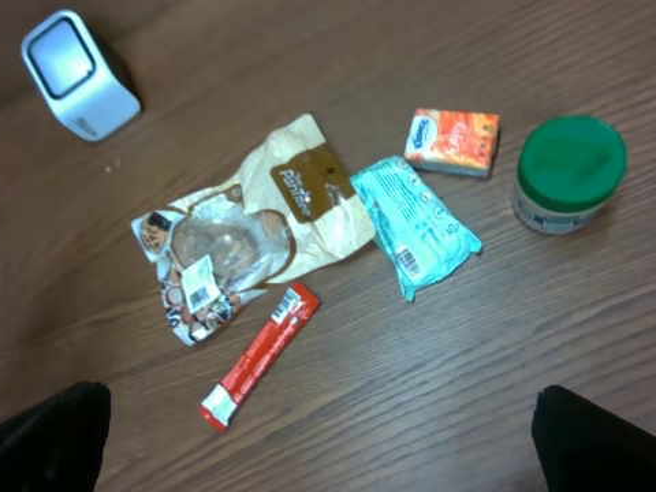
Prompt: Out of point (584, 258) and point (481, 30), which one is the farther away?
Response: point (481, 30)

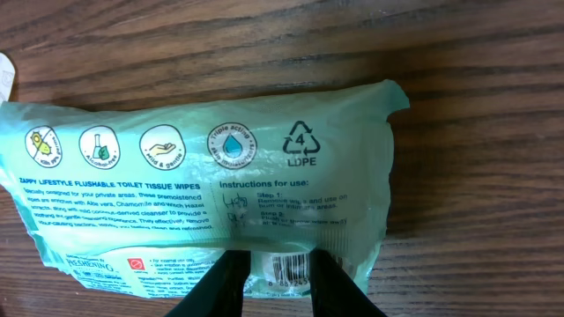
Prompt: Out of point (203, 159) and point (93, 63), which one is the farther away?
Response: point (93, 63)

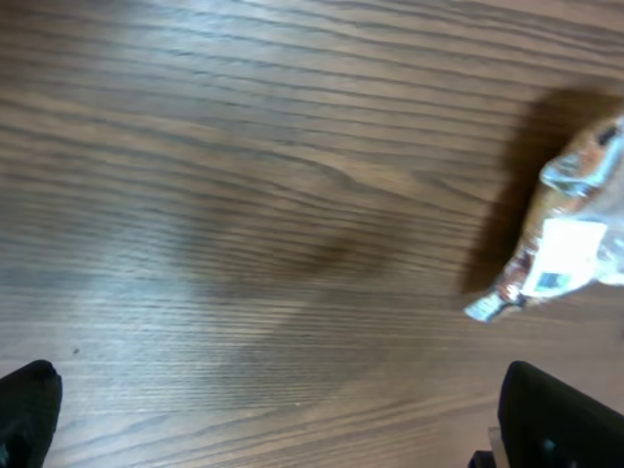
Prompt: Out of point (456, 423) and point (30, 122), which one is the farther away?
Response: point (456, 423)

